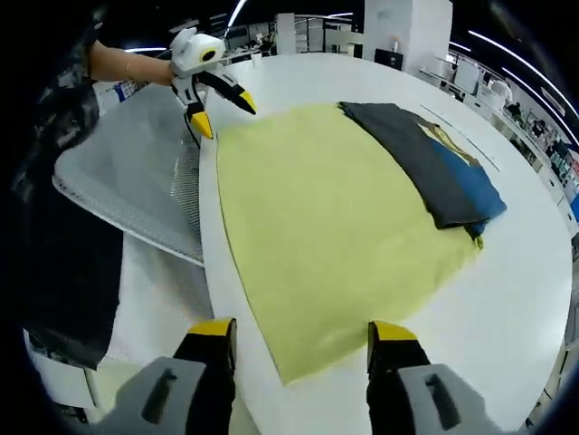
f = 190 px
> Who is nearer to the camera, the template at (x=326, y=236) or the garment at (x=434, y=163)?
the template
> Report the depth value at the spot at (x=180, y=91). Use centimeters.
18.6 centimeters
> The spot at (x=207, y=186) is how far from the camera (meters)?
0.207 meters
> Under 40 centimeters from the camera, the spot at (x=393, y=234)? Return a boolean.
true
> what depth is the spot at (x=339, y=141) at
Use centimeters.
23.7 centimeters
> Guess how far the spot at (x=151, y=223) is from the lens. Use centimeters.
13.4 centimeters
